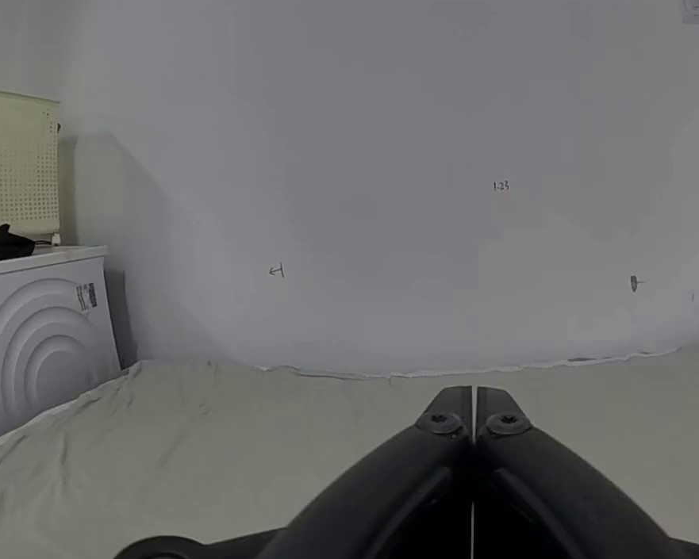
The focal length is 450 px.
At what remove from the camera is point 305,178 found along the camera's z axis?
122.2cm

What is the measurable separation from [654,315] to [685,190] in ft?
1.135

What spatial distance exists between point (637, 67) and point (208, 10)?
129.7 cm

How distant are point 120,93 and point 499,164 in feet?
4.255

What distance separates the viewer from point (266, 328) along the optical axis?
1.341 meters

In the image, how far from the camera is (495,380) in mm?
1013

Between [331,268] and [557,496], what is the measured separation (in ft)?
3.872

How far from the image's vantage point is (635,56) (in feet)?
2.914

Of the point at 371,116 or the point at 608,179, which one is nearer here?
the point at 608,179

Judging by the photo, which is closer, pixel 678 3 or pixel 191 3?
pixel 678 3

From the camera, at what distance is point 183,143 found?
1341 millimetres

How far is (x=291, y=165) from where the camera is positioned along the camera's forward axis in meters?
1.230

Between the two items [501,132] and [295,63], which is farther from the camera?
[295,63]

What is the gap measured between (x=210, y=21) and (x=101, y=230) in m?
0.810

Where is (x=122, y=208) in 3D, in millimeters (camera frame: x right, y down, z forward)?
(-797, -203, 1469)

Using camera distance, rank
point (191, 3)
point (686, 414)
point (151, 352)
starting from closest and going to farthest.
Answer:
point (686, 414) < point (191, 3) < point (151, 352)

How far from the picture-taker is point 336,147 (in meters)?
1.180

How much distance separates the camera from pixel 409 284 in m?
1.180

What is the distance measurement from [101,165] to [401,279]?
1142 millimetres

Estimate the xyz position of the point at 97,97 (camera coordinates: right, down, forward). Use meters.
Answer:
(-0.966, -0.594, 1.449)

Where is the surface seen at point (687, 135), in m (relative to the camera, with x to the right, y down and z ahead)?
(0.856, -0.350, 0.883)

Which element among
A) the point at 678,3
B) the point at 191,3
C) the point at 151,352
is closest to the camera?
the point at 678,3

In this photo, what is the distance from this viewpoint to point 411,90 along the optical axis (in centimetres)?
108.9
